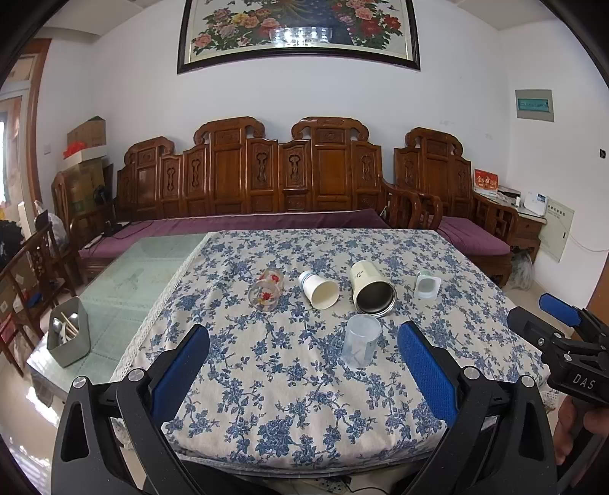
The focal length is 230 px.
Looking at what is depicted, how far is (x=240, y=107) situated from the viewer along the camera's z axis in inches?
52.93

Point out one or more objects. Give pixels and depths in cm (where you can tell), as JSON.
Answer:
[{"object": "clear cup", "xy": [360, 340]}, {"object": "flowered glass", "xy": [267, 289]}, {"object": "paper cup", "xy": [319, 289], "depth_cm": 48.8}, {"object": "tumbler", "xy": [371, 289], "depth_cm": 48.9}, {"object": "grey caddy", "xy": [70, 335]}, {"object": "white pot", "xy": [426, 286], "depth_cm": 51.6}]

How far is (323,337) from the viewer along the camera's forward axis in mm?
436

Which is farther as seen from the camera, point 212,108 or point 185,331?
point 212,108

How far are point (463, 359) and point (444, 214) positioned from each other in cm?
147.0

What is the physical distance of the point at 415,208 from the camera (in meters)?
0.98

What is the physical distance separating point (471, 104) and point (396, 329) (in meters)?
2.04

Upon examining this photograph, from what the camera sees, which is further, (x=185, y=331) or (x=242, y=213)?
(x=242, y=213)

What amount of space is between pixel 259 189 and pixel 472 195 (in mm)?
1626

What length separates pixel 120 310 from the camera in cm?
47.5

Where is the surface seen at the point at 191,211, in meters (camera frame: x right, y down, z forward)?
(-0.810, -0.340, 1.522)

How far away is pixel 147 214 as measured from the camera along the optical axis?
1.51m

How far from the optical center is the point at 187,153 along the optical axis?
1421 millimetres

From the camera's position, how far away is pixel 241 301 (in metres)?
0.53

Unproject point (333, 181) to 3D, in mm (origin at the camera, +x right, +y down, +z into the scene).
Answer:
(195, -517, 1488)

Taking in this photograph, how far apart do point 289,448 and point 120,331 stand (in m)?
0.46

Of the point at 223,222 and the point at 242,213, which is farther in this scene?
the point at 242,213

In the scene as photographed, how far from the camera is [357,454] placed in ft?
0.76
